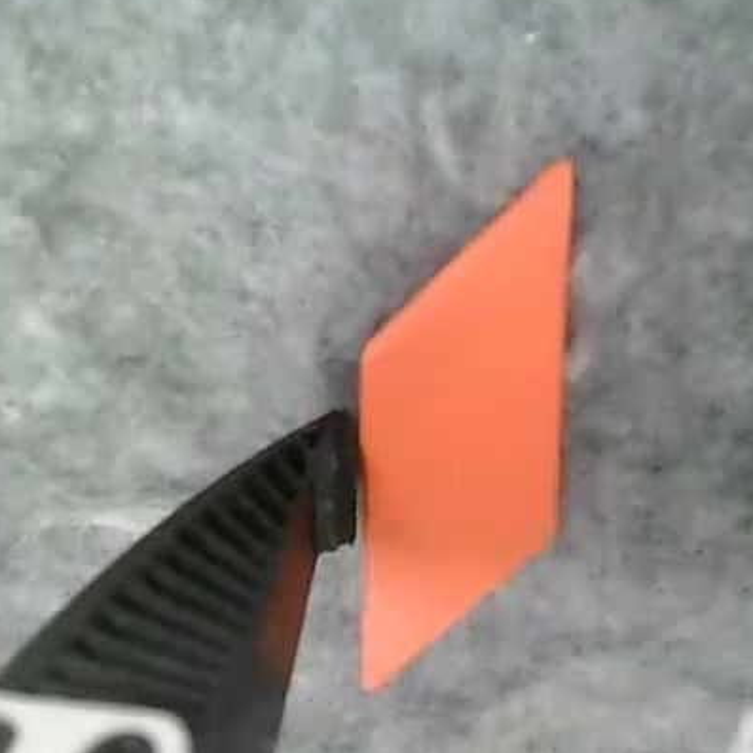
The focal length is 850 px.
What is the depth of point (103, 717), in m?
0.073
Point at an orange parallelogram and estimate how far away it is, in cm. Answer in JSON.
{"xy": [473, 422], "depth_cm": 11.1}
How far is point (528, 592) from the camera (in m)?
0.127
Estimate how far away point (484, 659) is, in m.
0.130
